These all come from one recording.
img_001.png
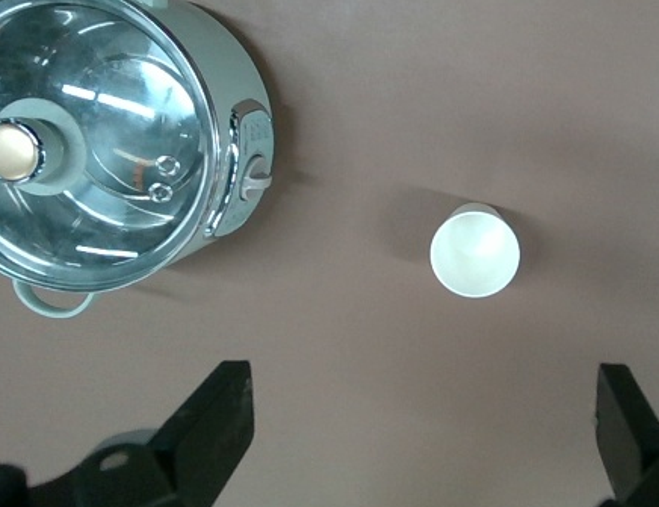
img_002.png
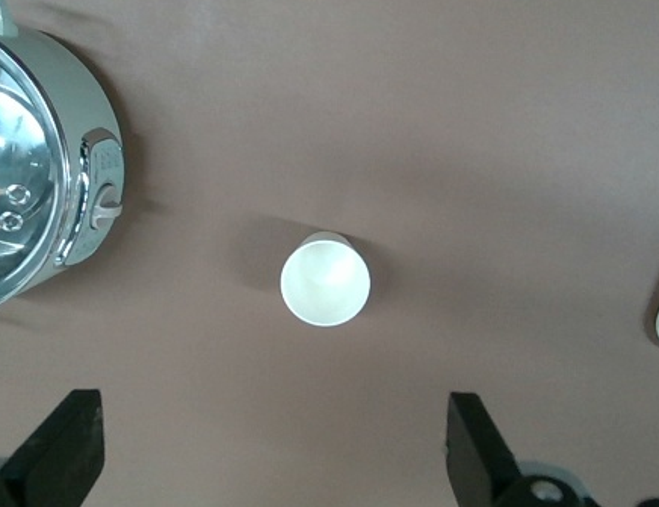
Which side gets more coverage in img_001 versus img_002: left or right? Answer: left
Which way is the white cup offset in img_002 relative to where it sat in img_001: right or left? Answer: left
